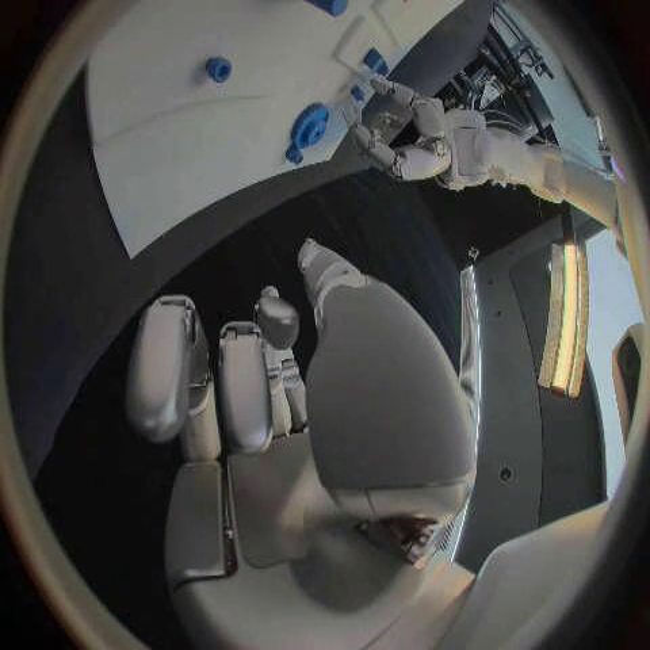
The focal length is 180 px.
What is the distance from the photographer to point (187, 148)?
0.097 m

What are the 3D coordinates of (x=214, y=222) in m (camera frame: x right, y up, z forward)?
(-0.151, 0.117, 0.218)

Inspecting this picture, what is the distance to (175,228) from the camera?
15.4 cm

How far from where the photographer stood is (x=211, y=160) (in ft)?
0.425

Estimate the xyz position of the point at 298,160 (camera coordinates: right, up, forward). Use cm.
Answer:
(-3.1, 19.1, 22.1)

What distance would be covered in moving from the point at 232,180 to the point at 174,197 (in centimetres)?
7.8

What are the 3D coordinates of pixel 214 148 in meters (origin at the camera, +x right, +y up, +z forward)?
(-0.098, 0.131, 0.121)

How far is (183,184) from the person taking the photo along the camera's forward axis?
122 millimetres

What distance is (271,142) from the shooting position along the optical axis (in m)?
0.176

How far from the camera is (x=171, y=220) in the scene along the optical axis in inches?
5.45

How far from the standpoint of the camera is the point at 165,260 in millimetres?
174

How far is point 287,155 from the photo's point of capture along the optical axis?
0.214 m

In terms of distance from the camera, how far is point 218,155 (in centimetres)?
13.1

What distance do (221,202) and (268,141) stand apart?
89mm

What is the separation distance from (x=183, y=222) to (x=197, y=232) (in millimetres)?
38

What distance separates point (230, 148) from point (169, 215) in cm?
8.2

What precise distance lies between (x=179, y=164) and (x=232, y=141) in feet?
0.186
